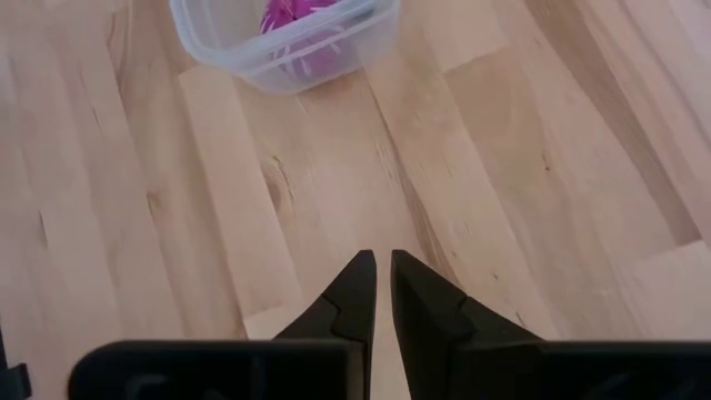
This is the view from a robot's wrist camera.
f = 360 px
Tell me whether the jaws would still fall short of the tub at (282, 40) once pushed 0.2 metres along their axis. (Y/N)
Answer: N.
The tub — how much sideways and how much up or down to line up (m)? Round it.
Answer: 0.05 metres left / 0.07 metres up.
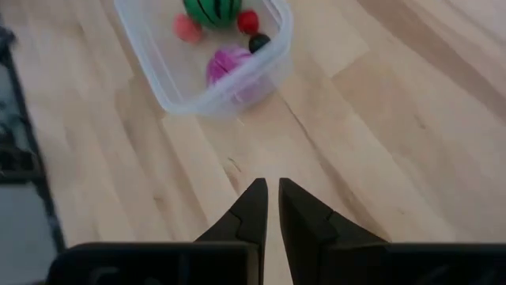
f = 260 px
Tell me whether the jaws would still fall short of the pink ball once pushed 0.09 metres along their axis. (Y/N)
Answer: Y.
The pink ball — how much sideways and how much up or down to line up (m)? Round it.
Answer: 0.08 metres left / 0.08 metres up.
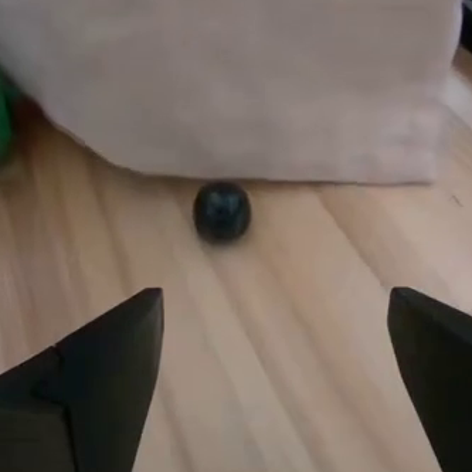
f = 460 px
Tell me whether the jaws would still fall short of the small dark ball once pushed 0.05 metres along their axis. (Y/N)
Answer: Y.
